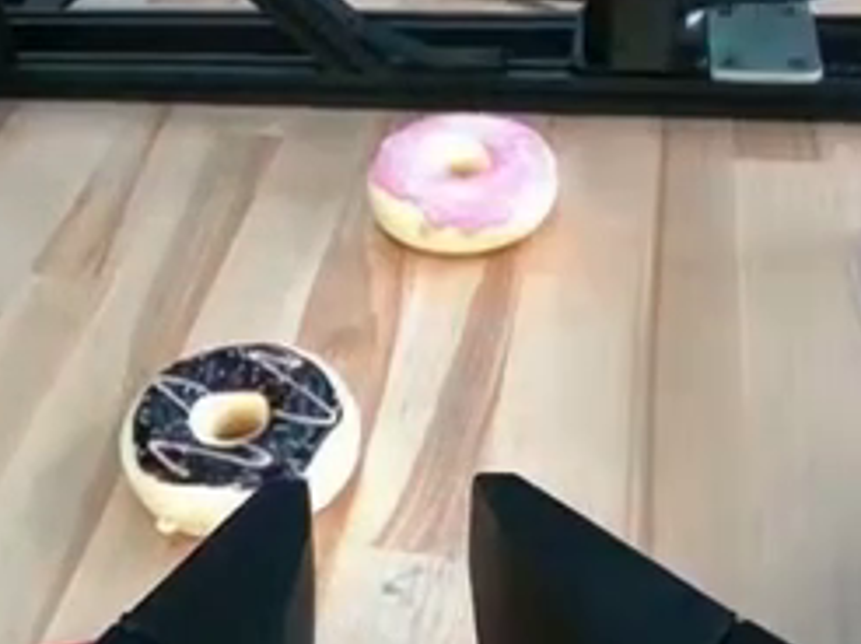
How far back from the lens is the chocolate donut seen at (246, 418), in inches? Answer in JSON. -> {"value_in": 15.7}
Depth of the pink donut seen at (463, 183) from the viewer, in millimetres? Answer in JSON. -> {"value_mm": 492}
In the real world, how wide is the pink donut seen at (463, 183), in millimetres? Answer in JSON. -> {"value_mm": 80}
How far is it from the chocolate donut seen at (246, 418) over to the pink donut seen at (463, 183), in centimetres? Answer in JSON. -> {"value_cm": 16.0}
